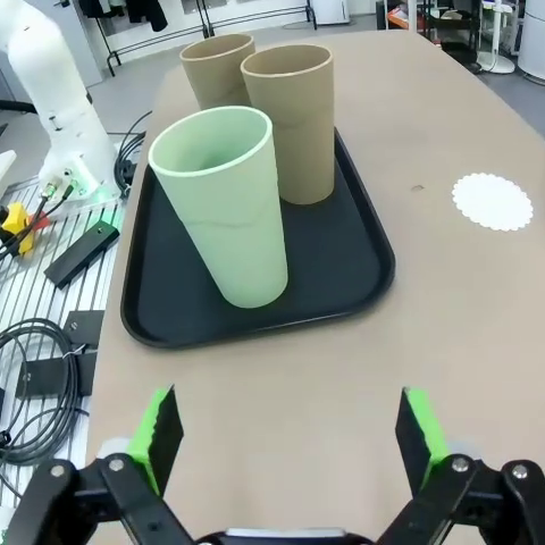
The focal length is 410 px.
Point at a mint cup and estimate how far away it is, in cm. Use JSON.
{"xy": [226, 186], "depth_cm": 25.0}
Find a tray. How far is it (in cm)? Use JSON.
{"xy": [340, 256], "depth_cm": 38.9}
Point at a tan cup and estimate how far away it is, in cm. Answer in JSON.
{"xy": [290, 78], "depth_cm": 31.5}
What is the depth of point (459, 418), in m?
0.275
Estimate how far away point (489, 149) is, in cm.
46.5
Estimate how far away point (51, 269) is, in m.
0.668
